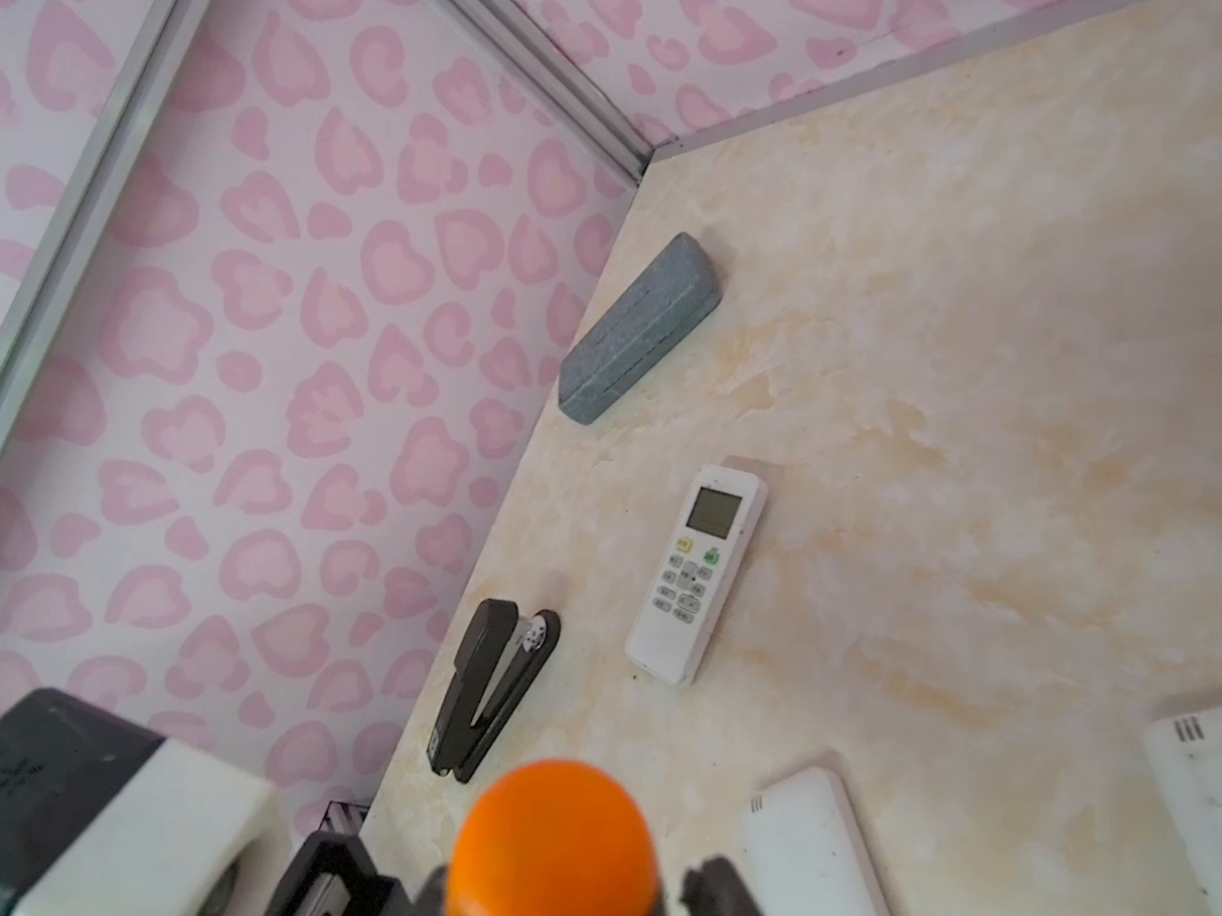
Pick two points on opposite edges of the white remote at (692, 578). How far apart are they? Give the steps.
Physical size ≈ 13.0 cm
Endpoints: (653, 674), (737, 470)
Apparent size = √((737 − 653)² + (674 − 470)²) = 221 px
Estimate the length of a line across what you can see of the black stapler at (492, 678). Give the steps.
Physical size ≈ 13.7 cm
Endpoints: (448, 774), (521, 616)
Apparent size = √((521 − 448)² + (774 − 616)²) = 174 px
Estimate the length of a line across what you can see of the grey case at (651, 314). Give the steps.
Physical size ≈ 16.3 cm
Endpoints: (560, 406), (708, 258)
Apparent size = √((708 − 560)² + (406 − 258)²) = 209 px
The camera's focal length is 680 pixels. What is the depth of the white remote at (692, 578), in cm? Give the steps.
Distance = focal length × physical size / apparent size = 680 × 13.0 / 221 = 40.0 cm
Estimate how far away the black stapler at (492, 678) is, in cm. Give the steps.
Distance = focal length × physical size / apparent size = 680 × 13.7 / 174 = 53.5 cm
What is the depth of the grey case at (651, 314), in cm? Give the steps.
Distance = focal length × physical size / apparent size = 680 × 16.3 / 209 = 53.0 cm
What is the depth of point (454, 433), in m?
0.72
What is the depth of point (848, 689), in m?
0.34
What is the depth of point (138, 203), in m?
0.54
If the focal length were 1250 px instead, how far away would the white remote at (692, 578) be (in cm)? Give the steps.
Distance = focal length × physical size / apparent size = 1250 × 13.0 / 221 = 73.5 cm
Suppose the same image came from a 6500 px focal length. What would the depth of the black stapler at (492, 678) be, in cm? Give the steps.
Distance = focal length × physical size / apparent size = 6500 × 13.7 / 174 = 511.8 cm
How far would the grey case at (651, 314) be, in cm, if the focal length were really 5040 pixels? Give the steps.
Distance = focal length × physical size / apparent size = 5040 × 16.3 / 209 = 393.1 cm
